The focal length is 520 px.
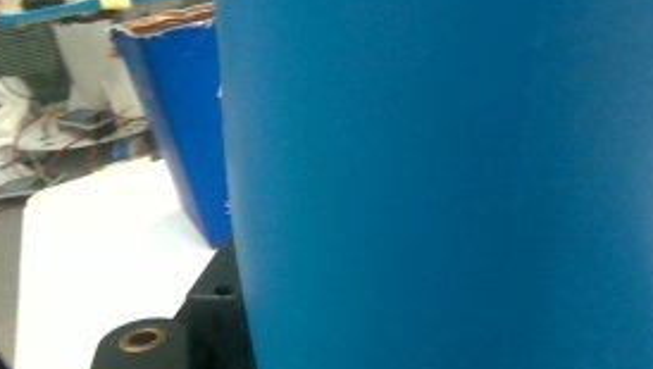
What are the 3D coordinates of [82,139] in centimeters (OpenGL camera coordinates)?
(-132.0, 24.1, -296.2)

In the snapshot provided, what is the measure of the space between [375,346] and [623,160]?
0.098 feet

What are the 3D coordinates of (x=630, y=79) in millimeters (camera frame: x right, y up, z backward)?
(25, 9, -41)

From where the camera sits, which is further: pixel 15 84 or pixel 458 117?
pixel 15 84

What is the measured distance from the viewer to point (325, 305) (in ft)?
0.18

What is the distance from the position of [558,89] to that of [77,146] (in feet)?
10.58

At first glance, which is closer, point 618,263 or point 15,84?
point 618,263

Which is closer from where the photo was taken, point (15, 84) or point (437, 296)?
point (437, 296)

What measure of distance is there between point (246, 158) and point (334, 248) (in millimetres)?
15

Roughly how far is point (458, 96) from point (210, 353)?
0.182ft

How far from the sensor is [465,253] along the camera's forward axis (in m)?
0.05

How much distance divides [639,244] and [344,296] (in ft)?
0.10

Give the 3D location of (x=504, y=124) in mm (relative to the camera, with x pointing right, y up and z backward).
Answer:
(15, 5, -42)

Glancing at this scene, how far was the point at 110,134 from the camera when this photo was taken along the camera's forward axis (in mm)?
2968

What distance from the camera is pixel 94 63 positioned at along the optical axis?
2897mm

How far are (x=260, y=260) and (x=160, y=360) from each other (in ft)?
0.07

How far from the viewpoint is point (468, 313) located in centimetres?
4.8

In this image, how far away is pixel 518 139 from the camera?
0.138 ft

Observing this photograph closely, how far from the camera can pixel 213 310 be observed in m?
0.08

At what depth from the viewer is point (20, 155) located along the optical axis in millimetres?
2979

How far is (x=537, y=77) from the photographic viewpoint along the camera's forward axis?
40mm
